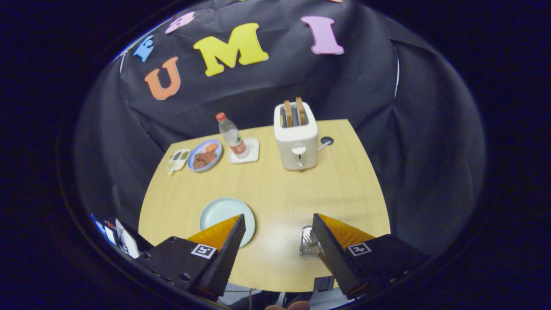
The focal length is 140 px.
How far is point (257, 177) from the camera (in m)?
0.484
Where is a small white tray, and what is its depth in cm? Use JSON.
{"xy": [178, 160], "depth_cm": 59.8}
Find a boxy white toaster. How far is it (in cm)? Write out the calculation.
Pixel: (296, 140)
Endpoints: (276, 140), (318, 129)
Span in pixels = √((318 - 276)² + (140 - 129)²) = 43 px
Actual span ≈ 11.5 cm
Distance from the camera = focal length · actual span / span in pixels = 140 · 11.5 / 43 = 37.4 cm
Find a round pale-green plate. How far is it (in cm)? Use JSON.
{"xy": [224, 211], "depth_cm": 39.6}
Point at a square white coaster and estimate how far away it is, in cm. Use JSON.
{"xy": [250, 151], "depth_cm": 57.1}
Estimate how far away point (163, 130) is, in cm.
74.0
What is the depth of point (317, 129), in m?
0.352
